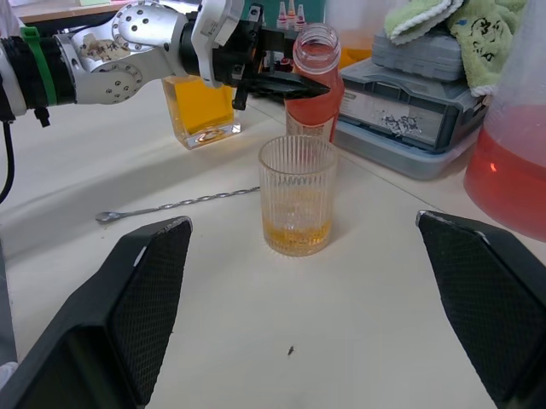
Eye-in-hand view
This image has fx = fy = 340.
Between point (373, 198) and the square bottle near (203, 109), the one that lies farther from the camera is the square bottle near (203, 109).
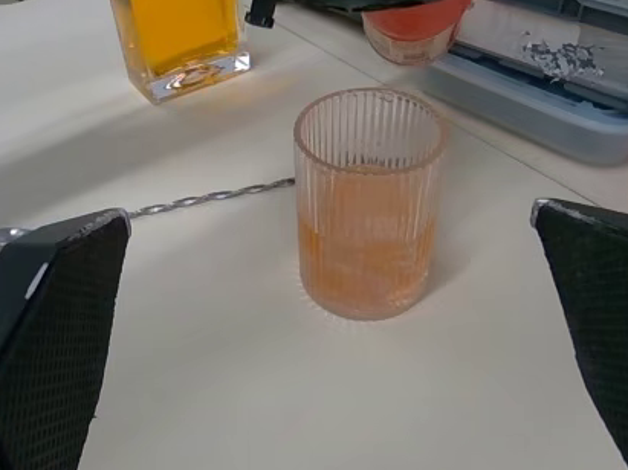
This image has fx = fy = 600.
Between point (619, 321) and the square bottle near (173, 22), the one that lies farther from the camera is the square bottle near (173, 22).
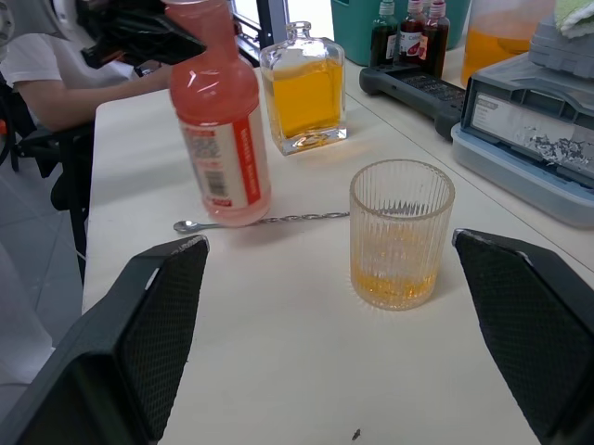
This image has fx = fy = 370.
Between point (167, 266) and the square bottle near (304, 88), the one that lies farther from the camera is the square bottle near (304, 88).
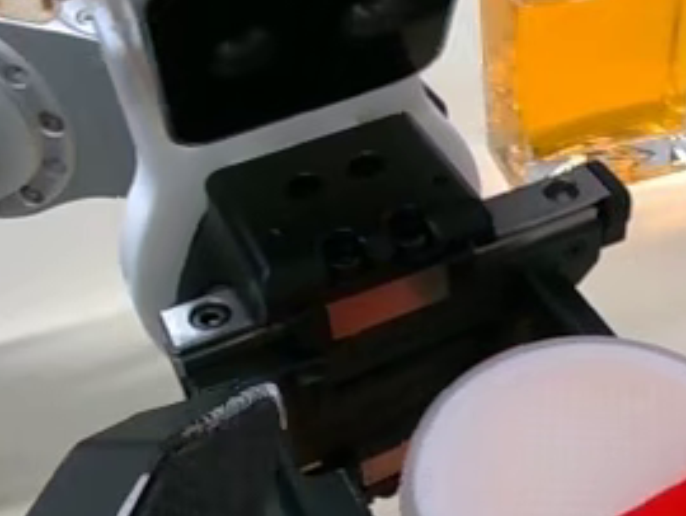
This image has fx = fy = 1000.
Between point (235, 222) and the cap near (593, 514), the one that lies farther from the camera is point (235, 222).
